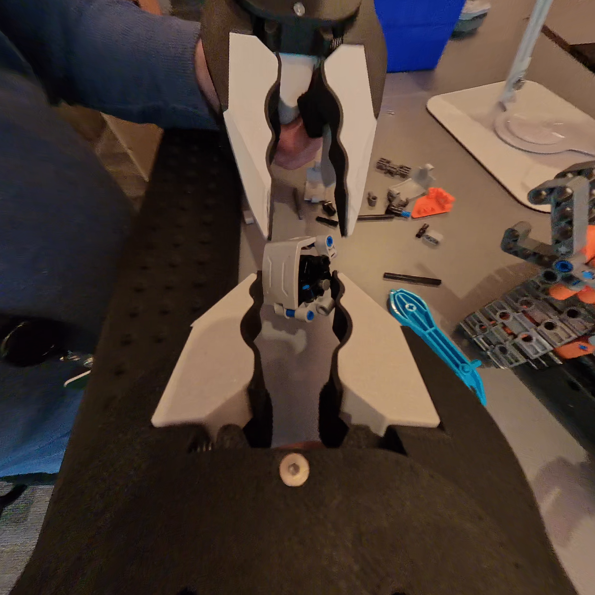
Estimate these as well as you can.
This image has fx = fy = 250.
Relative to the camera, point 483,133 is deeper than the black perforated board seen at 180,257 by 3.6 inches.
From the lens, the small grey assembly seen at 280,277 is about 5.0 inches away.
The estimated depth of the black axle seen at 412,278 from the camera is 8.4 inches.
